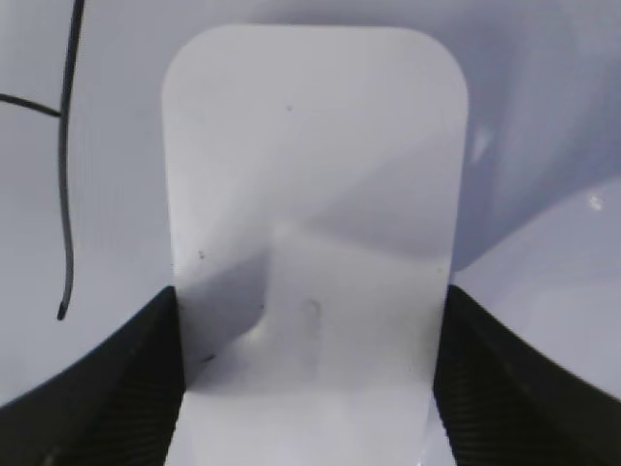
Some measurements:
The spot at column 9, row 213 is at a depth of 5.4 inches.
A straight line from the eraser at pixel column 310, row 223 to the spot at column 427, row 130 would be 1.2 inches long.
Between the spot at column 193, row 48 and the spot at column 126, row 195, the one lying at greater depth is the spot at column 126, row 195.
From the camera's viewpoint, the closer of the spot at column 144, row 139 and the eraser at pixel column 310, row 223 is the eraser at pixel column 310, row 223.
